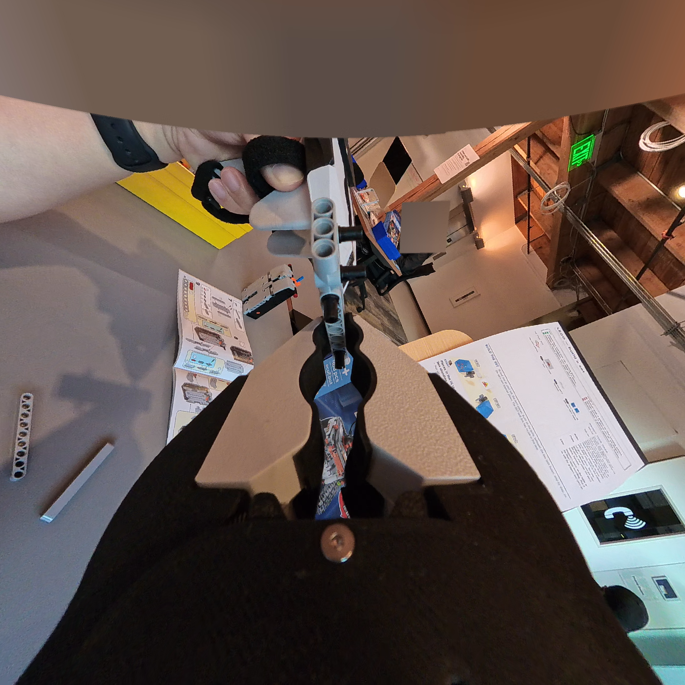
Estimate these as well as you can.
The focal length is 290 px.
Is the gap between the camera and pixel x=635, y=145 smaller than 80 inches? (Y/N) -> N
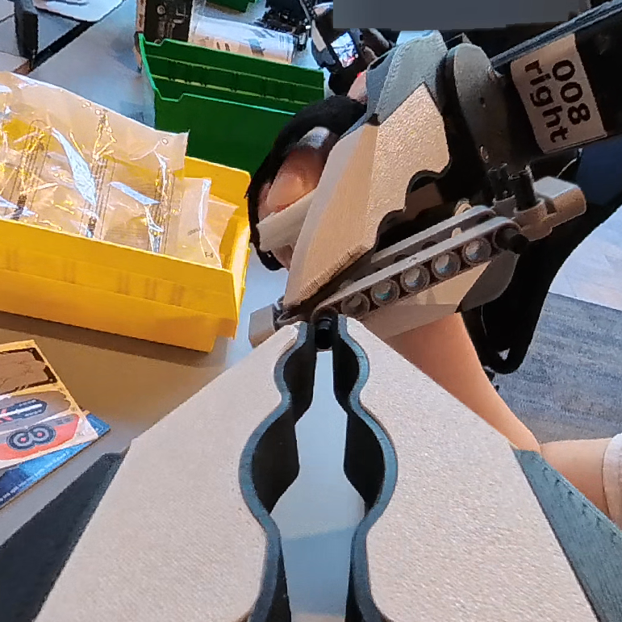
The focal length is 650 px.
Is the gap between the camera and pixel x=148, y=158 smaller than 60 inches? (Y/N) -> Y
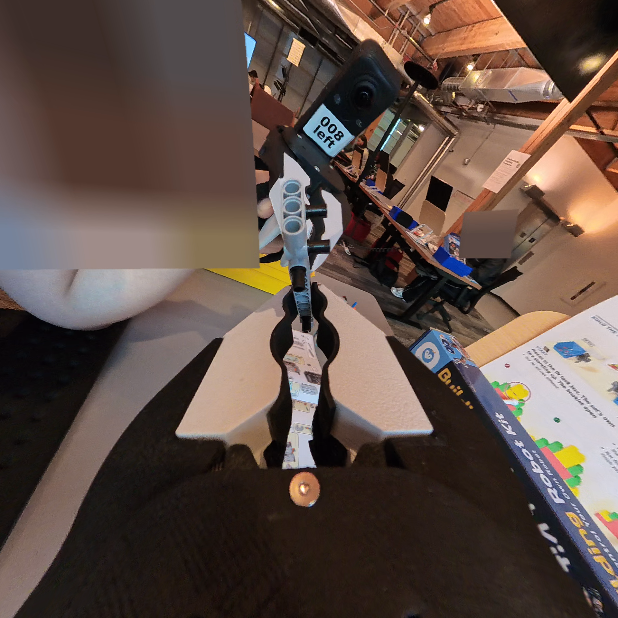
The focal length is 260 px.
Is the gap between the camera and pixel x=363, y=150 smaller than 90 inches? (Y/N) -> N
